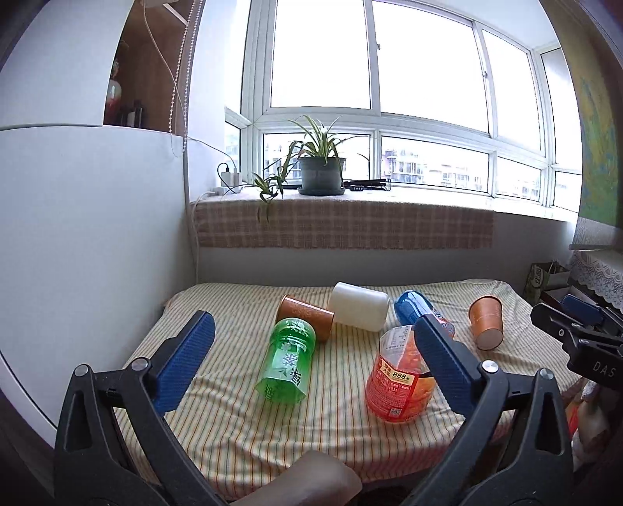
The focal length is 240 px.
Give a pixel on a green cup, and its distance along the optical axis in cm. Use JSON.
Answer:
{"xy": [288, 359], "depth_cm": 25.9}

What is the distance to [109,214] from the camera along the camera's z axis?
1.020 feet

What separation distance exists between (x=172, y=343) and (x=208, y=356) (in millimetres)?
287

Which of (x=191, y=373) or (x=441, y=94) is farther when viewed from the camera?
(x=441, y=94)

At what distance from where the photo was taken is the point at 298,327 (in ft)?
1.016

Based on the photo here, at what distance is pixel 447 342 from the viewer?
0.078 m

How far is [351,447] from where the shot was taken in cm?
18.0

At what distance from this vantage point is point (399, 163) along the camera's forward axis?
129.3 cm

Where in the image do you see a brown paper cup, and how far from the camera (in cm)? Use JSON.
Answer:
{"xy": [306, 317], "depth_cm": 34.6}

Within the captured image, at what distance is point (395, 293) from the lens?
0.514 metres

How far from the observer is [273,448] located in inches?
7.10

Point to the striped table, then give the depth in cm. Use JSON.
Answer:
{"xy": [241, 424], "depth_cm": 20.6}

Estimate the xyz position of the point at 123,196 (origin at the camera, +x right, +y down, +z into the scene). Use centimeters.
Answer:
(-36.2, -9.4, 34.6)

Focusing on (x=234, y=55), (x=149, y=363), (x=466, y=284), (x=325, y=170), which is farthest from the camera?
(x=234, y=55)

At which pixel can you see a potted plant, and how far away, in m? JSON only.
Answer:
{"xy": [321, 175], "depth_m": 0.678}

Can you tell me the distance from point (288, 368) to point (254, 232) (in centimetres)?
43.1

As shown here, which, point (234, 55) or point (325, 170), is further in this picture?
point (234, 55)

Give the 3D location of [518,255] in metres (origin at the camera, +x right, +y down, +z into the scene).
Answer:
(0.735, 0.036, 0.627)

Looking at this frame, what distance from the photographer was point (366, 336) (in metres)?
0.374

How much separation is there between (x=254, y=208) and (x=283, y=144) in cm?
80.6

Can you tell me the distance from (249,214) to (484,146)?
1.539 meters

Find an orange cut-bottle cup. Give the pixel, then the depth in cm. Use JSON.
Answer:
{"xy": [397, 383], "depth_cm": 19.4}

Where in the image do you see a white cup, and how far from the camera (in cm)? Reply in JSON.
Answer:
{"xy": [358, 306], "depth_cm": 37.1}
